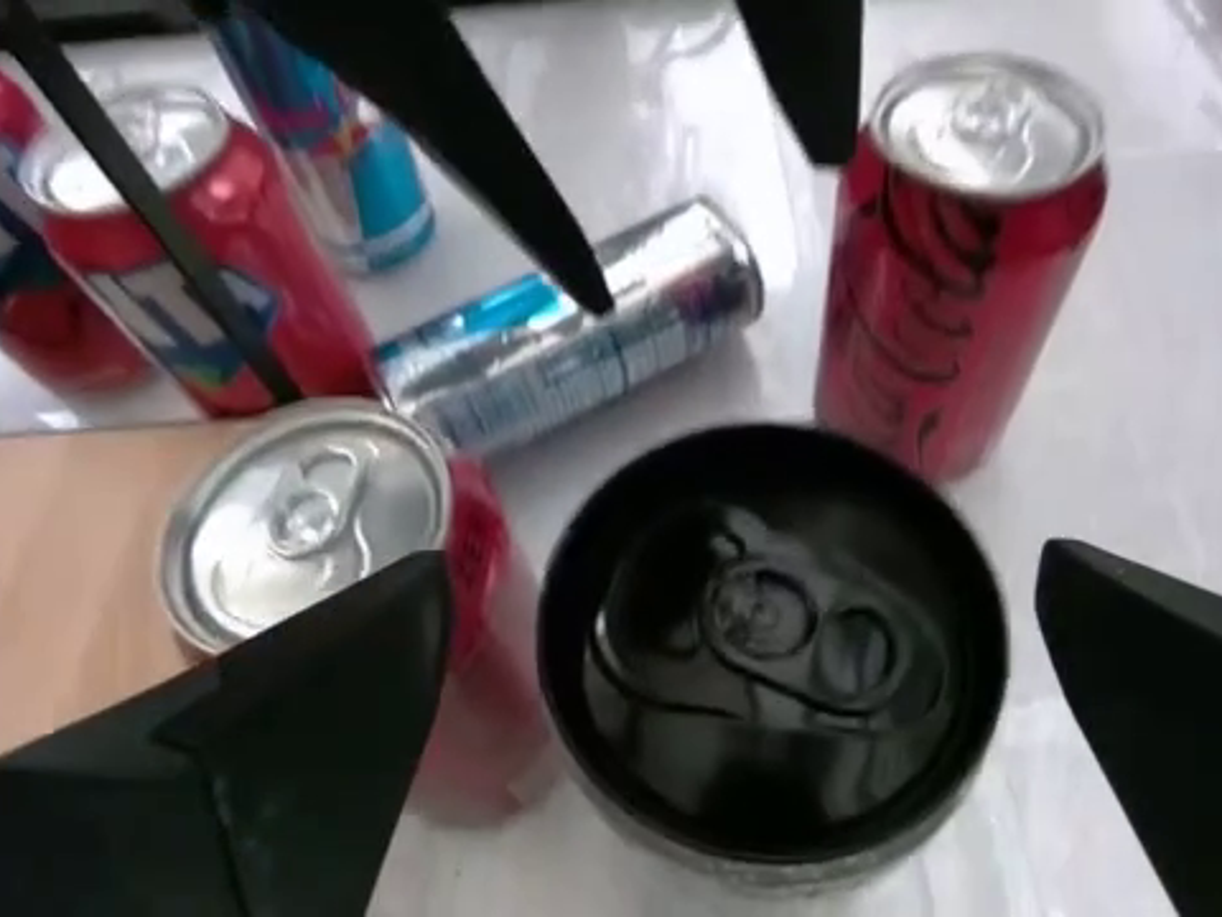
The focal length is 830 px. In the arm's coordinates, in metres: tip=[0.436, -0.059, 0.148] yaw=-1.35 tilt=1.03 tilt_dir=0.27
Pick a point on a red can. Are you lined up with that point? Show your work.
Red can: pixel (973, 182)
Spot straight below the gripper: (743, 858)
Gap right in the image ~ 0.059 m
Gap up in the image ~ 0.111 m
Image right, in the arm's axes = (cos(yaw), sin(yaw)) = (cos(-1.35), sin(-1.35)) = (0.219, -0.976)
Image up, in the arm's axes = (-sin(yaw), cos(yaw)) = (0.976, 0.219)
Move = gap right * image right + gap up * image up = 0.059 * (0.219, -0.976) + 0.111 * (0.976, 0.219) = (0.121, -0.033) m
New position = tip + move = (0.436, -0.059) + (0.121, -0.033) = (0.557, -0.092) m
Length of the move = sqrt(0.121**2 + (-0.033)**2) = 0.125 m
Lined up (within 0.02 m)? 0.125 >= 0.02, so no
